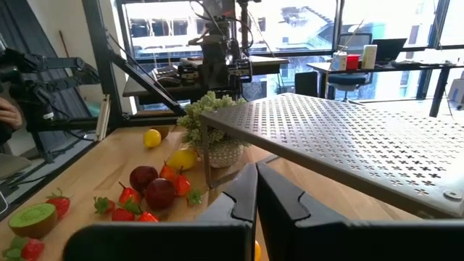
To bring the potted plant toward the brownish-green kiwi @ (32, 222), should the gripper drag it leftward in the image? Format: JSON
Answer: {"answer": "yes"}
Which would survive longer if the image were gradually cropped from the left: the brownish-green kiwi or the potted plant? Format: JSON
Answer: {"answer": "the potted plant"}
